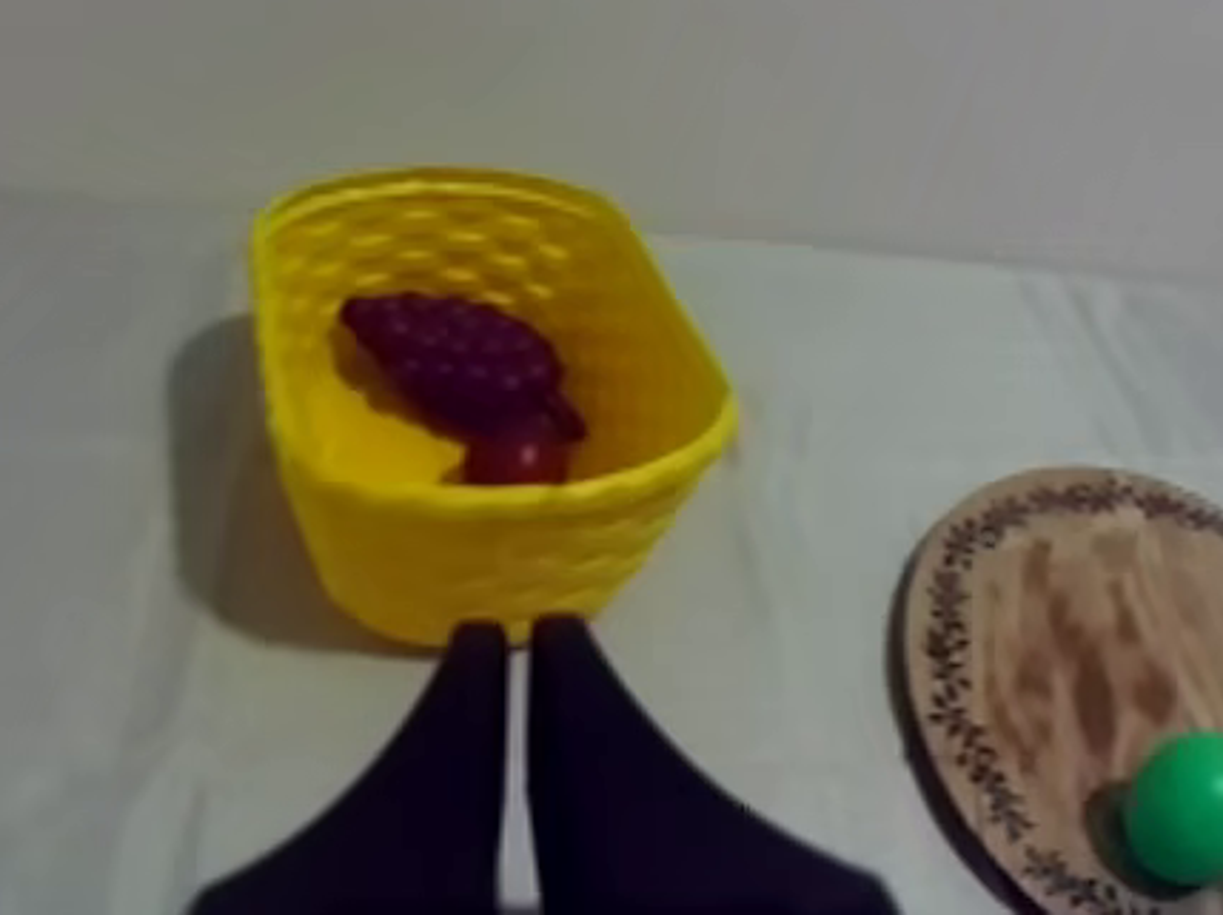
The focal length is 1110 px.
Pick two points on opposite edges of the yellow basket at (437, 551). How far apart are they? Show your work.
True span: about 18.3 cm
Opposite edges: (272, 430), (719, 370)
Span in pixels = sqrt((719 - 272)^2 + (430 - 370)^2) = 451 px
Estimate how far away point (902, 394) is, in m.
0.620
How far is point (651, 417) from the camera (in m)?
0.495
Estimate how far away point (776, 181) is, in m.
0.727
